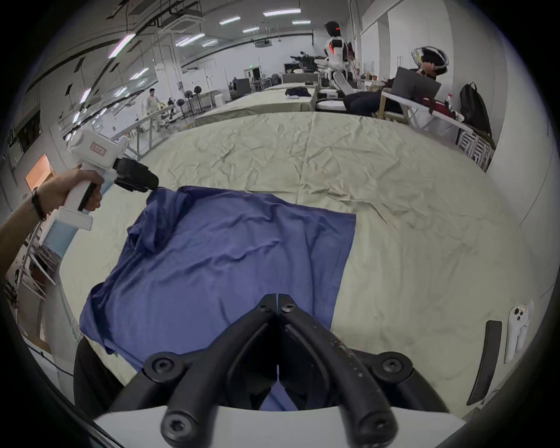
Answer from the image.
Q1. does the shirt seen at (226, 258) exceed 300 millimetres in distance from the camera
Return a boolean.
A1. False

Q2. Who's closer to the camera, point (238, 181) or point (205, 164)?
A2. Point (238, 181).

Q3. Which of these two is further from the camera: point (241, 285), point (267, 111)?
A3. Point (267, 111).

